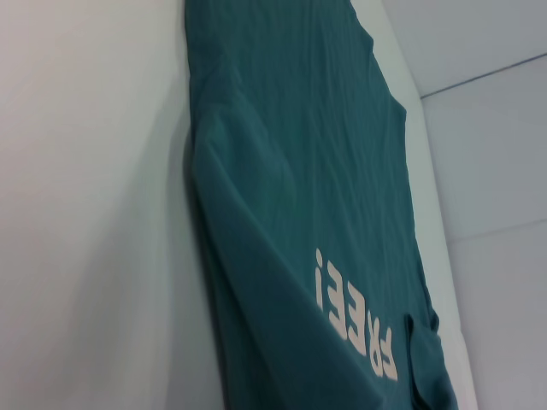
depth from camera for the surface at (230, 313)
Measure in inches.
9.3 in.
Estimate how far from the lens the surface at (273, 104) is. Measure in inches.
The camera is 14.2 in from the surface at (273, 104).
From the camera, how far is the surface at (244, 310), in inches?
9.2 in or so.
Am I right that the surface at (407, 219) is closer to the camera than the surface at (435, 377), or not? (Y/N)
N
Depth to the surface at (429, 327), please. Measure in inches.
Depth: 23.7 in.
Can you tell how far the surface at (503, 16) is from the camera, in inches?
It's 40.2 in away.
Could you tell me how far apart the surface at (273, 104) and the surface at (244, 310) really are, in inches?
About 6.9 in apart.
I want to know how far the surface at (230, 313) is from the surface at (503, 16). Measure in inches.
Estimated: 39.7 in.
